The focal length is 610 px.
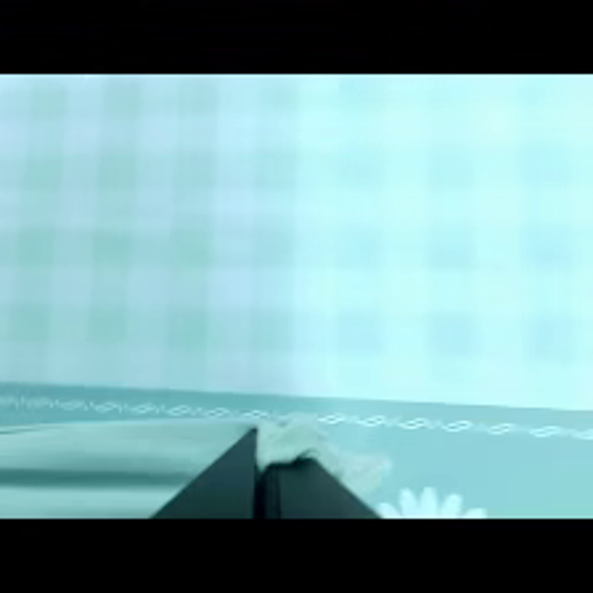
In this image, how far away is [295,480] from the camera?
0.152 m

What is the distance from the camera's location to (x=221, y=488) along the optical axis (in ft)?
0.492
